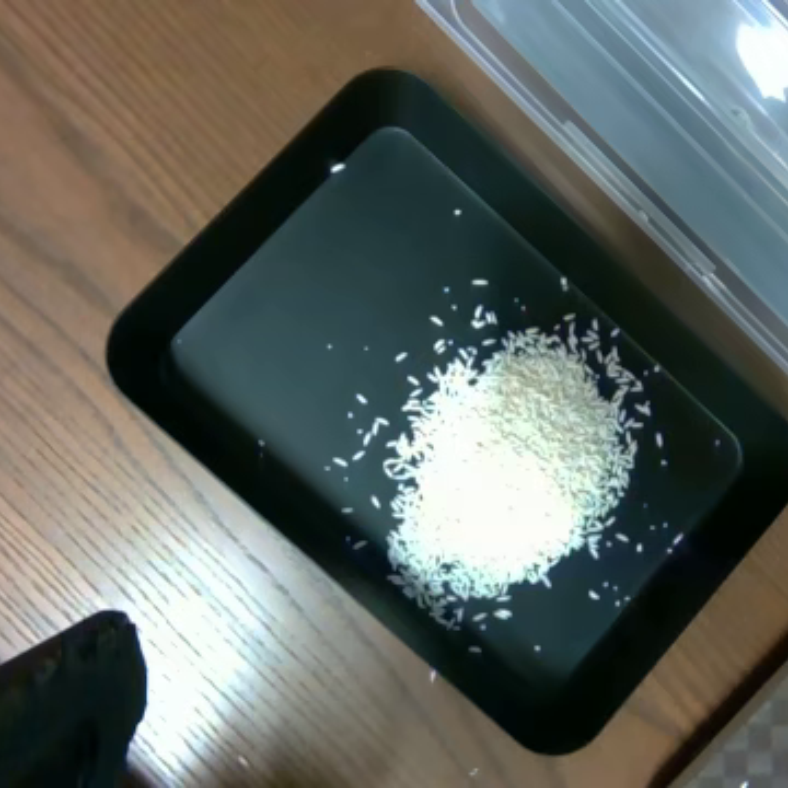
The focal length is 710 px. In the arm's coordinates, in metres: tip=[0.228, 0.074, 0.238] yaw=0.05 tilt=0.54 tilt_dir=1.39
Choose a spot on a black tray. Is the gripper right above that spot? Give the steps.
Black tray: at (392, 211)
Going straight down, the gripper lands at: (398, 498)
Gap right in the picture ~ -0.005 m
Gap up in the picture ~ 0.139 m
Picture right, in the arm's axes = (cos(yaw), sin(yaw)) = (cos(0.05), sin(0.05)) = (0.999, 0.050)
Picture up, in the arm's axes = (-sin(yaw), cos(yaw)) = (-0.050, 0.999)
Move = gap right * picture right + gap up * picture up = -0.005 * (0.999, 0.050) + 0.139 * (-0.050, 0.999) = (-0.012, 0.139) m
Goal = tip + move = (0.228, 0.074) + (-0.012, 0.139) = (0.216, 0.213) m
Length of the move = sqrt((-0.012)**2 + 0.139**2) = 0.140 m
Lined up (within 0.02 m)? 0.140 >= 0.02, so no
